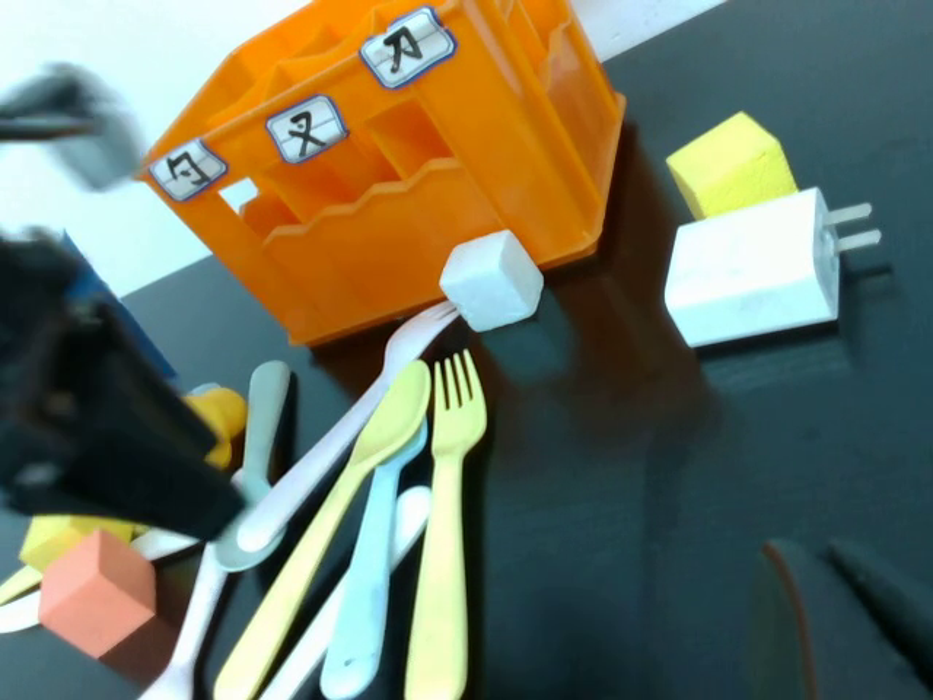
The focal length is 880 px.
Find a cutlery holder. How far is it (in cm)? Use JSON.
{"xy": [439, 159], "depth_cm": 40.5}
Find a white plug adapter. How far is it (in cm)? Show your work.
Pixel: (751, 271)
Edge pixels: (665, 287), (875, 244)
Apparent size = sqrt((875 - 665)^2 + (287 - 244)^2) = 214 px
True size: about 7.9 cm
Depth = focal length * true size / apparent size = 880 * 7.9 / 214 = 32.5 cm
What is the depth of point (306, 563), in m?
0.362
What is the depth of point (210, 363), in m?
0.565
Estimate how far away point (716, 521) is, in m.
0.286
